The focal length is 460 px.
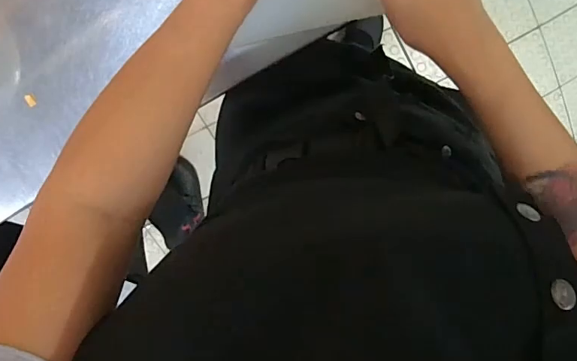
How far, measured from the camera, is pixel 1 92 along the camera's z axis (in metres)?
0.461

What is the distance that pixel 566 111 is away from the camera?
123.1cm

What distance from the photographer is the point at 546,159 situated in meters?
0.278

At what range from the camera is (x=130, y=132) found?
0.275 metres

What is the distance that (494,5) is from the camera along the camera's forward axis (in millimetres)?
1130

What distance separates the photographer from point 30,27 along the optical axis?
42.1cm
